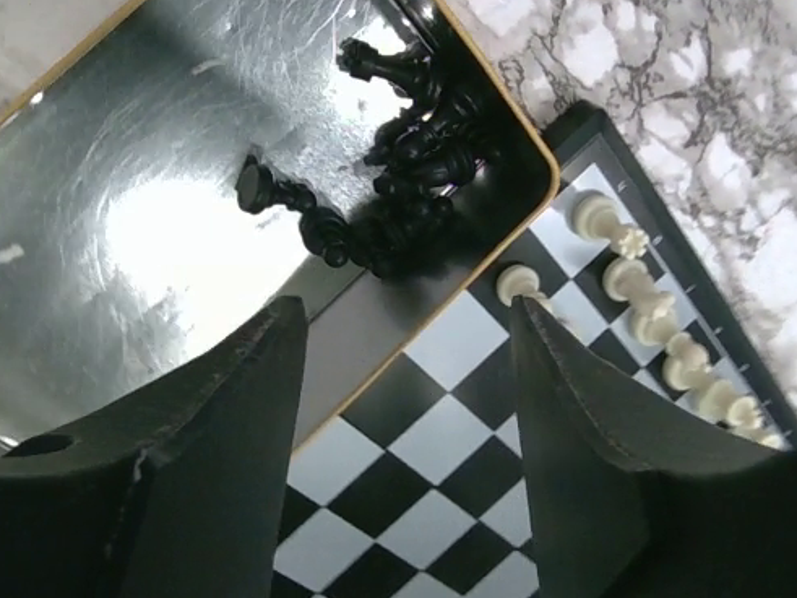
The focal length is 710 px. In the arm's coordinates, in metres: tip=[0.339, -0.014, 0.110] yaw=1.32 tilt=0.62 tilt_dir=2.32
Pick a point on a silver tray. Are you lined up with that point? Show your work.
Silver tray: at (62, 268)
Going straight down, the gripper lands at: (311, 182)
Error right in the image ≈ -0.077 m
Error up in the image ≈ -0.019 m
Image right, in the arm's axes = (cos(yaw), sin(yaw)) = (cos(1.32), sin(1.32)) = (0.248, 0.969)
Image up, in the arm's axes = (-sin(yaw), cos(yaw)) = (-0.969, 0.248)
Move = error right * image right + error up * image up = -0.077 * (0.248, 0.969) + (-0.019) * (-0.969, 0.248) = (-0.001, -0.079) m
Target = tip + move = (0.339, -0.014) + (-0.001, -0.079) = (0.338, -0.093) m
Distance to move = sqrt((-0.001)^2 + (-0.079)^2) = 0.079 m
Lined up (within 0.02 m)? 0.079 >= 0.02, so no
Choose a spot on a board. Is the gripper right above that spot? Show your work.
Board: at (406, 530)
Going straight down, the gripper lands at: (311, 182)
Error right in the image ≈ 0.028 m
Error up in the image ≈ -0.148 m
Image right, in the arm's axes = (cos(yaw), sin(yaw)) = (cos(1.32), sin(1.32)) = (0.248, 0.969)
Image up, in the arm's axes = (-sin(yaw), cos(yaw)) = (-0.969, 0.248)
Move = error right * image right + error up * image up = 0.028 * (0.248, 0.969) + (-0.148) * (-0.969, 0.248) = (0.150, -0.010) m
Target = tip + move = (0.339, -0.014) + (0.150, -0.010) = (0.489, -0.024) m
Distance to move = sqrt(0.150^2 + (-0.010)^2) = 0.150 m
Lined up (within 0.02 m)? 0.150 >= 0.02, so no
